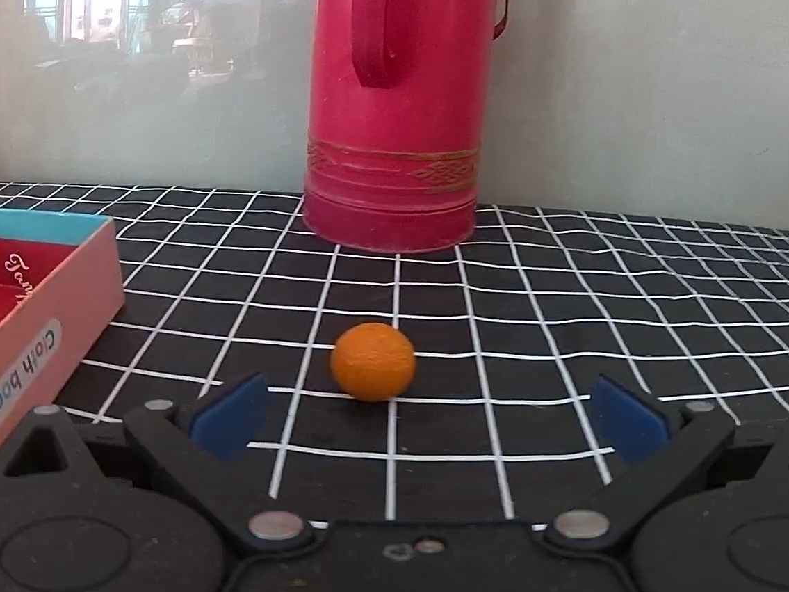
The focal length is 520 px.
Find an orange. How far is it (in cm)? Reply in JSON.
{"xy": [372, 358], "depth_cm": 22.4}
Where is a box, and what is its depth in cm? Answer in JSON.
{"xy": [1, 270], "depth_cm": 26.0}
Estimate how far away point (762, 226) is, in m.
0.56
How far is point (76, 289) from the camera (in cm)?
21.5
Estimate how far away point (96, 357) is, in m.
0.23
